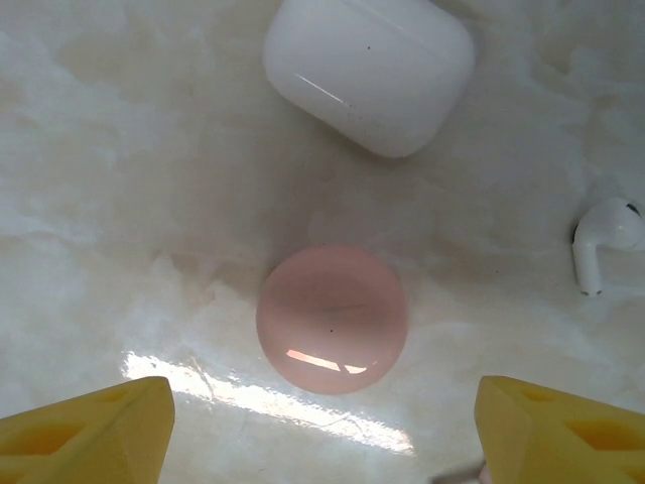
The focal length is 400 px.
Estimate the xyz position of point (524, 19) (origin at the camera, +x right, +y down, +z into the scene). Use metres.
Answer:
(0.066, -0.074, 0.128)

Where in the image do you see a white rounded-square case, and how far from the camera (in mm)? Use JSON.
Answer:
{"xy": [370, 69], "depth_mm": 112}

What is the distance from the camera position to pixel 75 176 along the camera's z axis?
0.139 m

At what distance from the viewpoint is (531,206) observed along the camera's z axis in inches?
5.32

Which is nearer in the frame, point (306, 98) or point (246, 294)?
point (306, 98)

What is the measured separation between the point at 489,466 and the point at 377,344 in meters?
0.044

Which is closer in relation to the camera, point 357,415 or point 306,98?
point 306,98

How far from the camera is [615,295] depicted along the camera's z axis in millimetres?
138

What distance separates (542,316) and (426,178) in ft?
0.210

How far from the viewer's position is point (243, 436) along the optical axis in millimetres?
149

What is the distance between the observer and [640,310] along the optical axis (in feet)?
0.453

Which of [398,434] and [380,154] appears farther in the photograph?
[398,434]

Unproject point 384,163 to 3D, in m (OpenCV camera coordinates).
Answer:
(0.021, -0.028, 0.135)

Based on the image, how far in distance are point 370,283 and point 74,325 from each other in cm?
11.1

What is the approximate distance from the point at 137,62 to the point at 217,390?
0.119m

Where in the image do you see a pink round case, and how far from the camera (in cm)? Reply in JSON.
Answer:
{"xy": [333, 331], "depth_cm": 12.2}

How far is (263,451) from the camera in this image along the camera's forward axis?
149 mm

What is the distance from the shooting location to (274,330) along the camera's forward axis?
0.124 m

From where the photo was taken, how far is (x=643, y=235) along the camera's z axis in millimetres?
125
